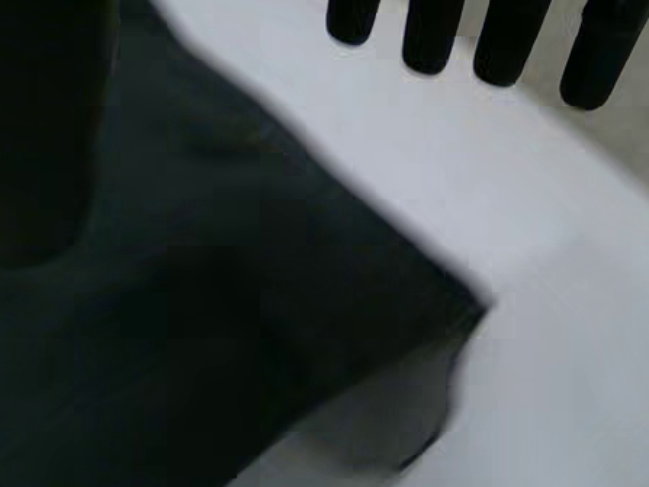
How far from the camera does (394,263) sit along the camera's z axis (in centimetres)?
33.7

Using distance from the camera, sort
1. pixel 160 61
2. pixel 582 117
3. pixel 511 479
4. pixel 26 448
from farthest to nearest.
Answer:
pixel 582 117 → pixel 160 61 → pixel 511 479 → pixel 26 448

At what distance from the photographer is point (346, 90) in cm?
46.8

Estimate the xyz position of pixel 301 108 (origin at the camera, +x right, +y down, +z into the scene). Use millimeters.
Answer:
(-18, -103, 435)

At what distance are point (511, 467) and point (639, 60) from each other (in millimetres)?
459

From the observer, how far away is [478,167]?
46.8 centimetres

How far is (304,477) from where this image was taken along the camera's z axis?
0.224 meters

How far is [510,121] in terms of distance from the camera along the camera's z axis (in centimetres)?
54.5

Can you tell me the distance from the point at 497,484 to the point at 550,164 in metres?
0.350

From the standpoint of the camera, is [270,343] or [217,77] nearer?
[270,343]

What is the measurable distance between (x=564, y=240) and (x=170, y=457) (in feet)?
1.122

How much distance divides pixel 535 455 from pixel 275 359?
0.447 feet

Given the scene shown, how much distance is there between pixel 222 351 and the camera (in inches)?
8.96

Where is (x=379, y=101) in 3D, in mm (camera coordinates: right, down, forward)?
(46, -120, 476)

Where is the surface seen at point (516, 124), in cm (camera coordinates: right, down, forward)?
(18.7, -11.7, 54.8)

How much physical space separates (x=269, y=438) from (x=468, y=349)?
132 mm

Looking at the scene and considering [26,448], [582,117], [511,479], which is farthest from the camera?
[582,117]

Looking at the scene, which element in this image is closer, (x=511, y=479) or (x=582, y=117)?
(x=511, y=479)

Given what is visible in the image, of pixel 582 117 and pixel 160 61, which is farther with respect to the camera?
pixel 582 117

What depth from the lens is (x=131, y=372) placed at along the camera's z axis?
0.684 ft

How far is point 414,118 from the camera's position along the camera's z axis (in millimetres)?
479

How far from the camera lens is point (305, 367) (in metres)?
0.256
